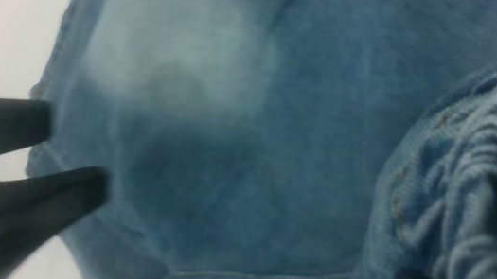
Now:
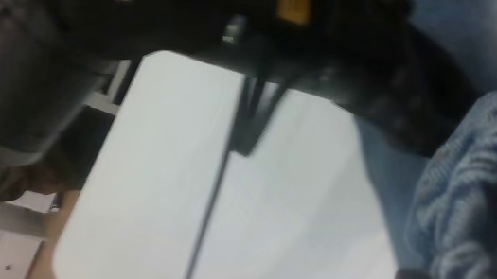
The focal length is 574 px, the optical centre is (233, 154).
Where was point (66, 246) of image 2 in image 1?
out of view
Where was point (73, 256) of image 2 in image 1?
out of view
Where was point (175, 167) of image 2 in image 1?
out of view
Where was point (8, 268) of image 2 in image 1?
out of view
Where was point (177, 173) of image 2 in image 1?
out of view
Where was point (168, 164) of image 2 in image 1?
out of view
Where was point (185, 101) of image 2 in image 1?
out of view
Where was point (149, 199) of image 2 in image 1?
out of view
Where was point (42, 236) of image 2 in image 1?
out of view
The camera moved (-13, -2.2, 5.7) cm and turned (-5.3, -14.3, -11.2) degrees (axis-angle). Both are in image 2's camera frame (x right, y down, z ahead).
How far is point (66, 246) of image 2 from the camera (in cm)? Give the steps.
Same point in image 1: out of view, so can't triangulate
Depth ≈ 87.9 cm
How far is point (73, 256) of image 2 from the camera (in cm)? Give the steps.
Same point in image 1: out of view, so can't triangulate
Depth ≈ 84.9 cm
